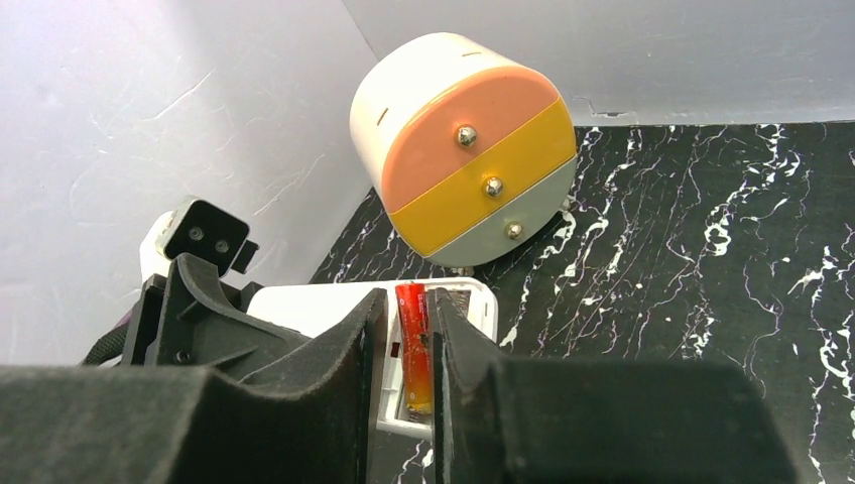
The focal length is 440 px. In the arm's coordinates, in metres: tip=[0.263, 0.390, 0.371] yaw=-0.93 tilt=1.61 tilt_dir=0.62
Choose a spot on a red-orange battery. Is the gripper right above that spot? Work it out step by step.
Red-orange battery: at (407, 291)
Spot straight below the gripper: (406, 299)
Offset right in the image: about 0.001 m
Offset up in the image: about 0.003 m
Image right, in the arm's axes = (cos(yaw), sin(yaw)) = (cos(-0.93), sin(-0.93)) = (0.598, -0.802)
Image up, in the arm's axes = (-sin(yaw), cos(yaw)) = (0.802, 0.598)
Move = offset right * image right + offset up * image up = 0.001 * (0.598, -0.802) + 0.003 * (0.802, 0.598) = (0.003, 0.001) m
New position = tip + move = (0.263, 0.390) + (0.003, 0.001) = (0.266, 0.391) m
Distance to move = sqrt(0.003^2 + 0.001^2) = 0.003 m
Lined up (within 0.02 m)? 0.003 < 0.02, so yes
